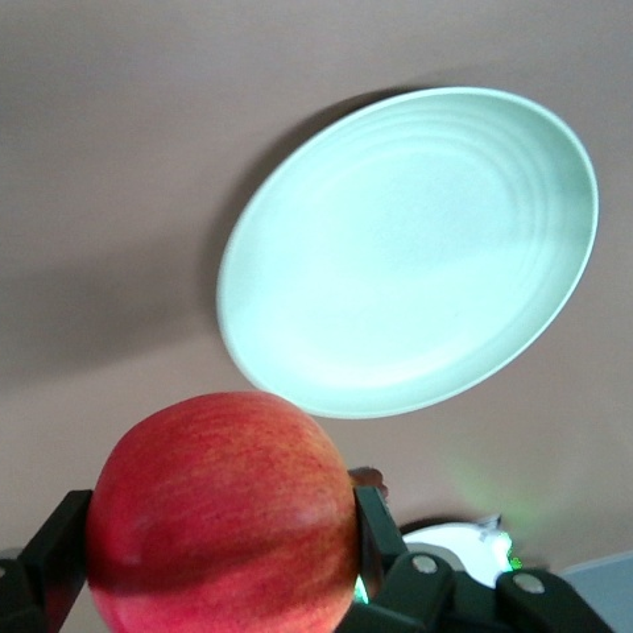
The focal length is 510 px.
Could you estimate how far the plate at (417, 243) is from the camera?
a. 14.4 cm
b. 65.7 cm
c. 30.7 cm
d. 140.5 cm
c.

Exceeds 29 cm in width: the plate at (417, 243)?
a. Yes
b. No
b.

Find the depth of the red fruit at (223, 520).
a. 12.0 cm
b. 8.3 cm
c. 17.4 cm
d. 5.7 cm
a.

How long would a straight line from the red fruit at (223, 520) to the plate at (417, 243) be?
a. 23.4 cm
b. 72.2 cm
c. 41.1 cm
a.

